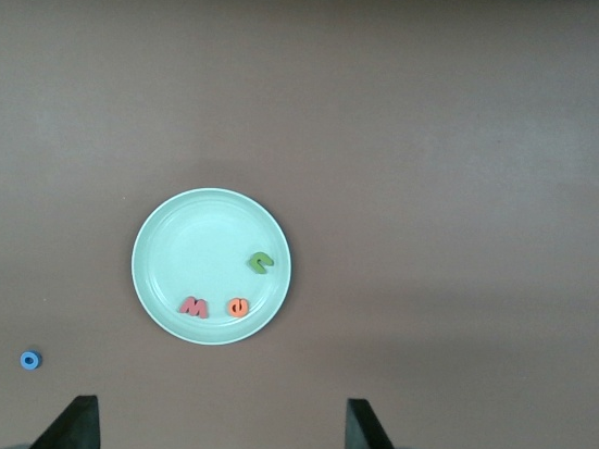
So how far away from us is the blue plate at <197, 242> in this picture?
Approx. 53.8 centimeters
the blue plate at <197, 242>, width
Approx. 19.8 centimeters
